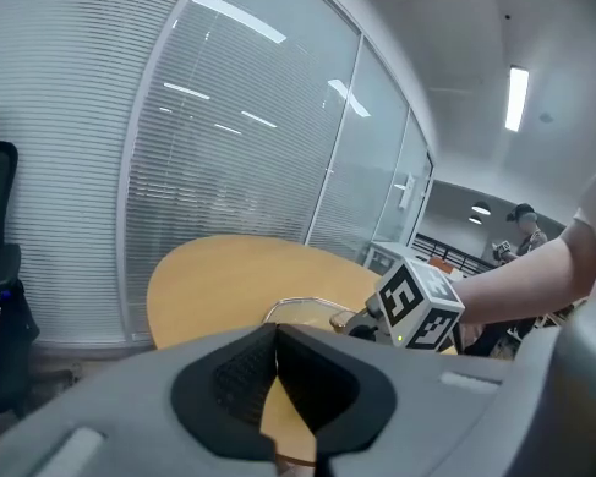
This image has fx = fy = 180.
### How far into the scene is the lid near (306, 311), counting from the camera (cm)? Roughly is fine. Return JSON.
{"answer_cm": 46}

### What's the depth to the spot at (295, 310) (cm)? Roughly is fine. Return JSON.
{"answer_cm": 45}

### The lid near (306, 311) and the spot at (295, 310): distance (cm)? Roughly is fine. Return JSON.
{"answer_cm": 3}

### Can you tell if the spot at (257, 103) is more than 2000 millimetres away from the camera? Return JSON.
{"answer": false}

